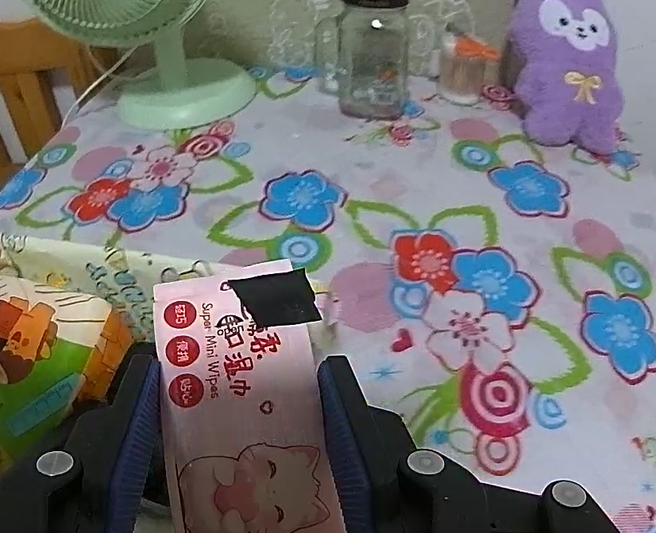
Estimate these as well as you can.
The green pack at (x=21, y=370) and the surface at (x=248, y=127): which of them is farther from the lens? the surface at (x=248, y=127)
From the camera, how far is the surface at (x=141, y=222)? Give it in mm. 393 millimetres
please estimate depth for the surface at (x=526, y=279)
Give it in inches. 14.0 inches
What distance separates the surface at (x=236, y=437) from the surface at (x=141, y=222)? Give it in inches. 12.8 inches
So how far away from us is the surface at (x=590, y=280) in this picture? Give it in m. 0.355 metres
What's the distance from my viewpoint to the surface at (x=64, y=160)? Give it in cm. 46.6 centimetres
